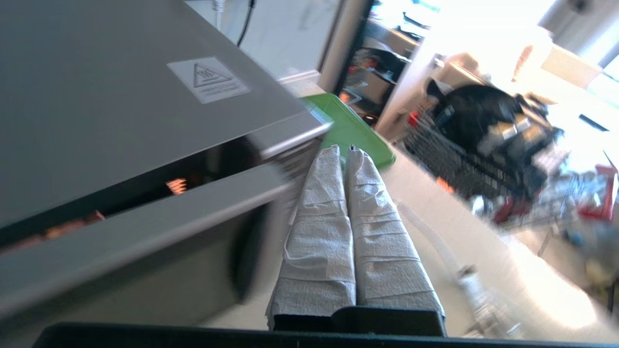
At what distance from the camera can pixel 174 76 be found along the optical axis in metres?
0.355

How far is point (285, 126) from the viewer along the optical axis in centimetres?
34.1

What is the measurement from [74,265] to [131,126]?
136mm

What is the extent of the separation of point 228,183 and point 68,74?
21.0 cm

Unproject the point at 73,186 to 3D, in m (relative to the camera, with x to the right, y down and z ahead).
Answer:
(-0.175, 0.009, 0.227)

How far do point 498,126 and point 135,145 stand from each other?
1.207 meters

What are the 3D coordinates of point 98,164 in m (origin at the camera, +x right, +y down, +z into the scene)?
(-0.169, -0.008, 0.247)

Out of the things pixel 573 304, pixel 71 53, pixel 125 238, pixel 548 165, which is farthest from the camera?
pixel 548 165

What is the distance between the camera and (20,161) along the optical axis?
230 millimetres

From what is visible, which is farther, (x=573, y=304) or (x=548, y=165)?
(x=548, y=165)

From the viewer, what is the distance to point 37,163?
0.233 m

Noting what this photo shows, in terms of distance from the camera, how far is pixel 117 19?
0.410 m

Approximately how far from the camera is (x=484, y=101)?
3.890 feet

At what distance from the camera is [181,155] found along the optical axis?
0.905ft

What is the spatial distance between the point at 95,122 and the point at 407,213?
603mm

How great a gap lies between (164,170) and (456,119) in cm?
116.4

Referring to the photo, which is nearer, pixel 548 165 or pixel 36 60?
pixel 36 60

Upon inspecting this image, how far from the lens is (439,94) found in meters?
1.328

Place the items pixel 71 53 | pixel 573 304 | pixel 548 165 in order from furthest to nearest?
pixel 548 165 → pixel 573 304 → pixel 71 53

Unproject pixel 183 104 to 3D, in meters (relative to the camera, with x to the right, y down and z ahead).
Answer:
(-0.133, -0.073, 0.324)

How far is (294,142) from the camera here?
1.095 ft

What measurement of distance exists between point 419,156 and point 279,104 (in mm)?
1097

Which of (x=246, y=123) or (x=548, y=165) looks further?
(x=548, y=165)
